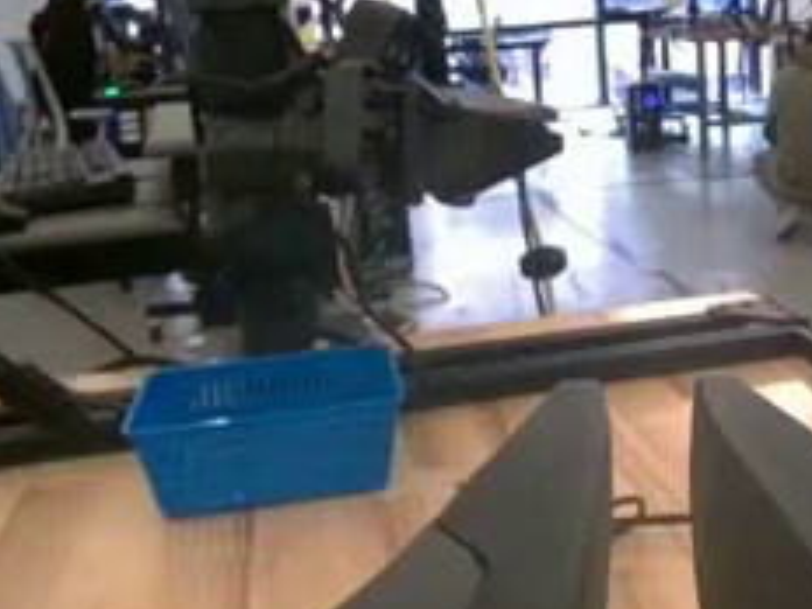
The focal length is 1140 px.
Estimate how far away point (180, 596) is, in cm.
53.9
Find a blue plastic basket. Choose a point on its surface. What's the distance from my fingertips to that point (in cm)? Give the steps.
Where the fingertips would meet: pixel (654, 426), depth: about 10.9 cm
Blue plastic basket: pixel (260, 432), depth: about 61.5 cm
Ahead = object depth - fingertip depth = 61.5 - 10.9 = 50.6 cm
Right of the fingertips: about -16.4 cm
Down from the fingertips: about 8.9 cm
Straight-line distance = sqrt(ahead^2 + right^2 + down^2) = sqrt(50.6^2 + (-16.4)^2 + 8.9^2) = 53.9 cm
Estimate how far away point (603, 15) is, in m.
5.339
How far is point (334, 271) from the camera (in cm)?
74.8
